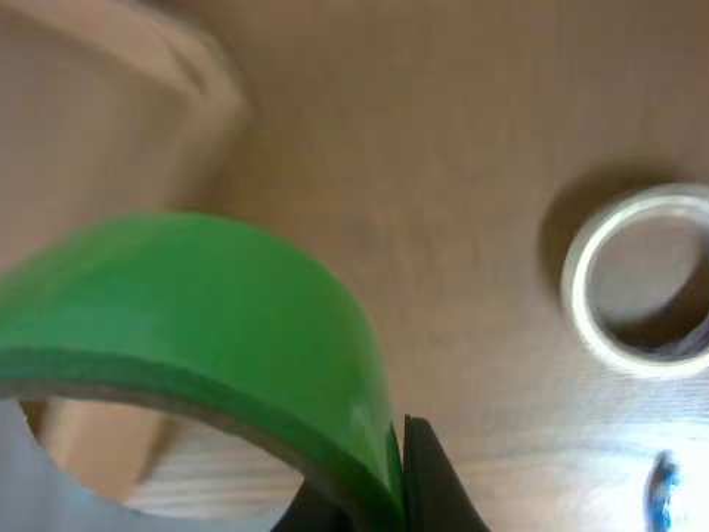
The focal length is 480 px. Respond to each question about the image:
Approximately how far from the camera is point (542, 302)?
0.260 meters

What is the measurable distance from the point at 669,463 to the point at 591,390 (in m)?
0.062

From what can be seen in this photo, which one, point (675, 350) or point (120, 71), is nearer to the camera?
point (675, 350)

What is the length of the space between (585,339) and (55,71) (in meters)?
0.339

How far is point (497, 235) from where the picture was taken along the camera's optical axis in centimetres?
25.9

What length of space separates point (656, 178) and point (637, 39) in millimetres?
71

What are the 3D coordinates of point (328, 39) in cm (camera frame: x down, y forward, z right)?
(-12.2, 25.9, -1.4)

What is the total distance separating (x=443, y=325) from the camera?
0.891 feet

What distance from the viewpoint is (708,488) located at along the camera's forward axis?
0.260m

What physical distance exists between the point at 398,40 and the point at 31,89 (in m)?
0.219

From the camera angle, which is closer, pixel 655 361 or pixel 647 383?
pixel 655 361

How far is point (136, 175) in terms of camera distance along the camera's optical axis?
11.44 inches

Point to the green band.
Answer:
(182, 333)

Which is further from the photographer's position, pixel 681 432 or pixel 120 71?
pixel 120 71

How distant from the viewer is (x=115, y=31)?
27.9cm

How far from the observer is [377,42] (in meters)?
0.254

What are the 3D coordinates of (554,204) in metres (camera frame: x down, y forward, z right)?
(-0.033, 0.251, 0.108)

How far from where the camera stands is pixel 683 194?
0.784 ft
